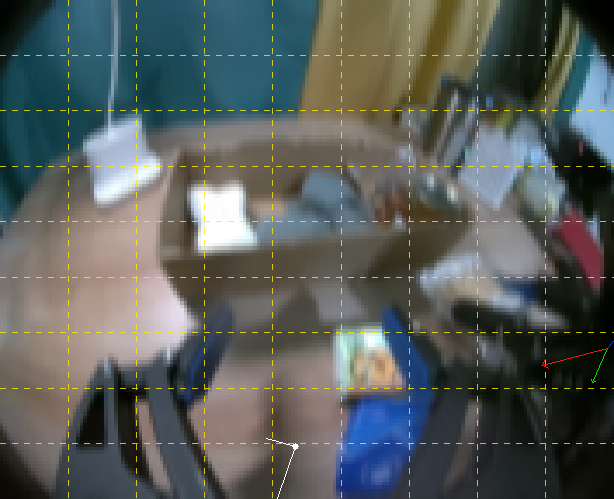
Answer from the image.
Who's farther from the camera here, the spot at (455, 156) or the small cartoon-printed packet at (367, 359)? From the camera's viewpoint, the farther of the spot at (455, 156) and the small cartoon-printed packet at (367, 359) is the spot at (455, 156).
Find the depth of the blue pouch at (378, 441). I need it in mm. The distance from the camera to the blue pouch at (378, 441) is 100 mm.
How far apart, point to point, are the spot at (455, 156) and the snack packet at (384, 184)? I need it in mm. The actual distance between the spot at (455, 156) and the snack packet at (384, 184) is close to 224 mm.
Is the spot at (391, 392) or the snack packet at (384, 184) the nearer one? Of the spot at (391, 392) and the snack packet at (384, 184), the one in front from the camera's view is the spot at (391, 392).
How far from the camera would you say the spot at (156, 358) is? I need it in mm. The distance between the camera and the spot at (156, 358) comes out to 65 mm.
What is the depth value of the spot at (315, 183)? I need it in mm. Judging by eye, the spot at (315, 183) is 202 mm from the camera.
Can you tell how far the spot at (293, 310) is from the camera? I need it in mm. The spot at (293, 310) has a depth from the camera of 171 mm.
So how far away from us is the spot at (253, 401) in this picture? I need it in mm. The spot at (253, 401) lies at roughly 126 mm from the camera.
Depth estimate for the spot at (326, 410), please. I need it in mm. The depth at the spot at (326, 410) is 127 mm.
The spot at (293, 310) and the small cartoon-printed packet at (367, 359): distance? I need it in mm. The vector from the spot at (293, 310) to the small cartoon-printed packet at (367, 359) has a length of 66 mm.
